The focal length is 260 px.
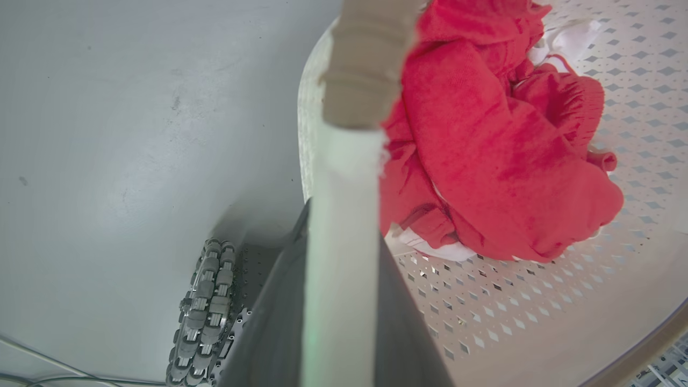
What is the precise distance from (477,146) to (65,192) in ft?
0.990

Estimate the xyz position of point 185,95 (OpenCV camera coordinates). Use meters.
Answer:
(-0.112, -0.064, 0.187)

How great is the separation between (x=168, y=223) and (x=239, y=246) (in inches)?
2.41

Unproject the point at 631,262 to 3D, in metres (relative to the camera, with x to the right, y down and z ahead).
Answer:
(0.255, 0.069, 0.218)

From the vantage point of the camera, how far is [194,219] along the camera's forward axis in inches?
8.73

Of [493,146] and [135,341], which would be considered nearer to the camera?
[493,146]

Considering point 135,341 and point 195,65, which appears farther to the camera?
point 135,341

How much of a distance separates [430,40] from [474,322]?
213 millimetres

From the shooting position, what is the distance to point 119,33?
0.163 m

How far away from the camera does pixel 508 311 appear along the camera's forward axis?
0.702 ft

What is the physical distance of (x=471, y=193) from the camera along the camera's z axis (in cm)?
19.1

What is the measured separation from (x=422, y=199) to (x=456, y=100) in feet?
0.271

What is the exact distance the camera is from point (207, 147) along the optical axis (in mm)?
204

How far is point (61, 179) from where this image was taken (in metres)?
0.185

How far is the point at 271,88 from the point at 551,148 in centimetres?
19.8

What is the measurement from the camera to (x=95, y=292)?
0.224m

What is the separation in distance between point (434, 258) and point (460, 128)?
136mm

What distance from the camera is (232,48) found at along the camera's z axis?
0.603 ft

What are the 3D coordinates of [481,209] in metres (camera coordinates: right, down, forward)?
(0.102, 0.018, 0.191)

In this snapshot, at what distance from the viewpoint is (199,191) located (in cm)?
21.4
